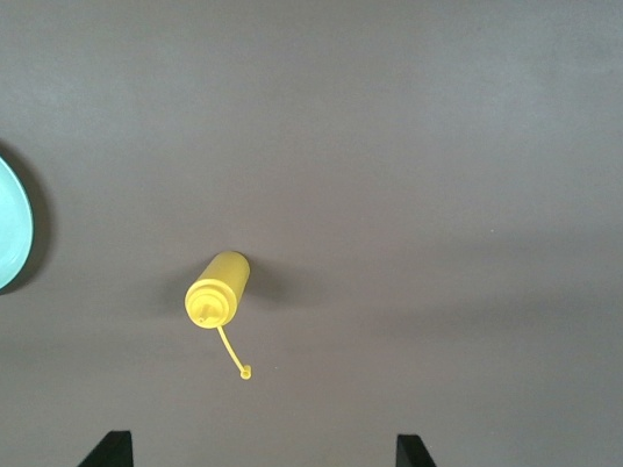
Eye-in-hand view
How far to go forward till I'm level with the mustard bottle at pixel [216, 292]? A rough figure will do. Looks like 24cm.
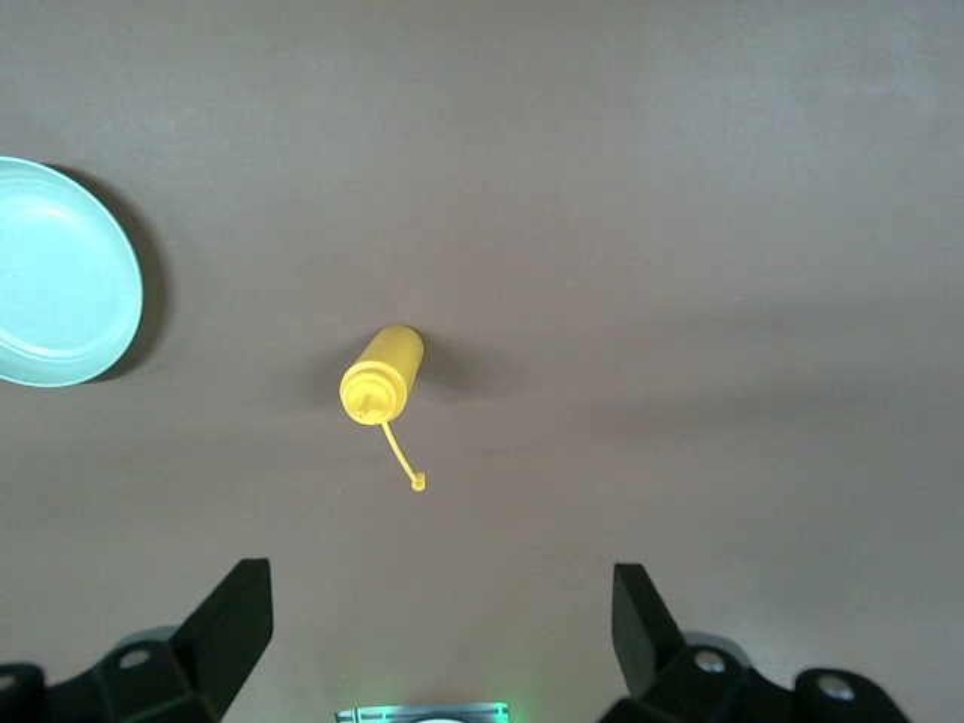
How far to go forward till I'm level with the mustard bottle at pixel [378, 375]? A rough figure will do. Looks like 25cm.
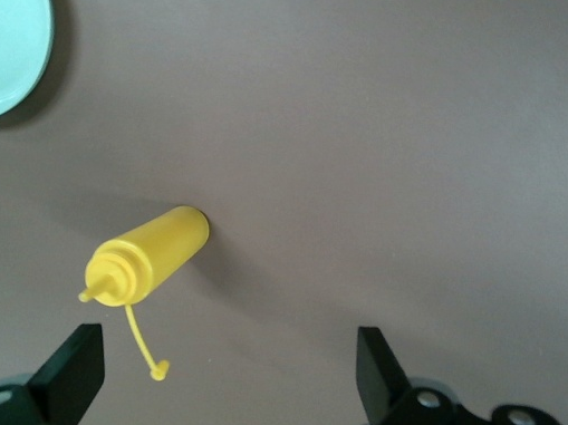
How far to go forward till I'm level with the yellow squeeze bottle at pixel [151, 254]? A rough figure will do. Looks like 14cm.
